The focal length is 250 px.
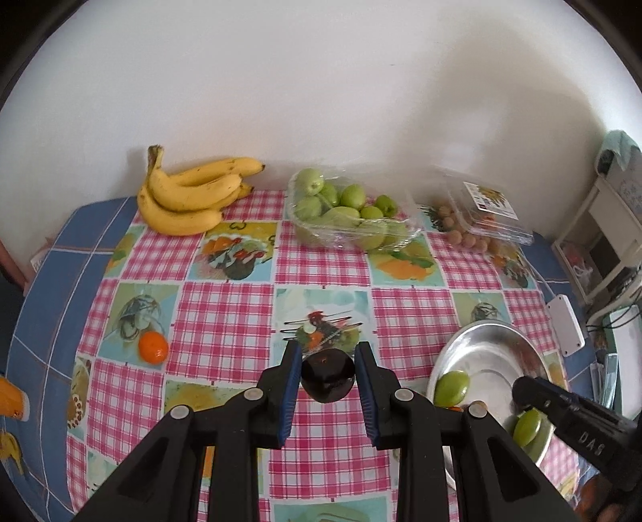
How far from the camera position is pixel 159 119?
0.285 m

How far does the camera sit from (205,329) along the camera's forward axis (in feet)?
0.879

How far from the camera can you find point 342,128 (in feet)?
1.132

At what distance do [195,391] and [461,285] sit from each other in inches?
15.44

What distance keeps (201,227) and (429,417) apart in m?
0.374

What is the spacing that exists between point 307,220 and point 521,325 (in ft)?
1.302

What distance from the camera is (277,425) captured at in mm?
66

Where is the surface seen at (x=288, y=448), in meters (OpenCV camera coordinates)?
(-0.037, 0.167, 0.207)

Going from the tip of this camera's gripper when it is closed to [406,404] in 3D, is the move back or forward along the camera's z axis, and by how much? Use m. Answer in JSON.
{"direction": "back", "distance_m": 0.062}

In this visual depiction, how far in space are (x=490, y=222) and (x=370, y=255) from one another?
21.5 centimetres

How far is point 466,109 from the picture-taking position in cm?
29.5

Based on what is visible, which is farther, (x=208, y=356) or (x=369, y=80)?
(x=369, y=80)

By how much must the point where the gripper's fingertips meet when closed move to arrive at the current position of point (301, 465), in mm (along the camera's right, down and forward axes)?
(-23, 148, 68)

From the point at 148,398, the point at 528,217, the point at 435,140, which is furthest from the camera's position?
the point at 528,217

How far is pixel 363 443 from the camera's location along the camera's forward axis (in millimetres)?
217

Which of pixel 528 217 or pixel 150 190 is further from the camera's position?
pixel 528 217

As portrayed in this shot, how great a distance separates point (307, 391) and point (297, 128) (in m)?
0.380

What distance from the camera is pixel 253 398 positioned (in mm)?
72

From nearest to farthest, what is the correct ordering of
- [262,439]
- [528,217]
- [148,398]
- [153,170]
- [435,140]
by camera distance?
1. [262,439]
2. [148,398]
3. [153,170]
4. [435,140]
5. [528,217]

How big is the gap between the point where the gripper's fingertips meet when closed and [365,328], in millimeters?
171

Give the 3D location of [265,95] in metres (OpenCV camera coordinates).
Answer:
(-0.091, -0.287, 0.290)

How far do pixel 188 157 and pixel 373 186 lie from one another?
343 mm

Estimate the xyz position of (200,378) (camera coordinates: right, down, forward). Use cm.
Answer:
(-13.9, 10.6, 23.4)

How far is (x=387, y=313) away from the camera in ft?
1.011

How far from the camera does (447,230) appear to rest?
1.366 ft

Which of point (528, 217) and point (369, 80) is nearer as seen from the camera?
point (369, 80)

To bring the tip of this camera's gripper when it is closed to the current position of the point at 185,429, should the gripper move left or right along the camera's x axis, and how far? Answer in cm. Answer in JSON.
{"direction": "left", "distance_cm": 4.0}
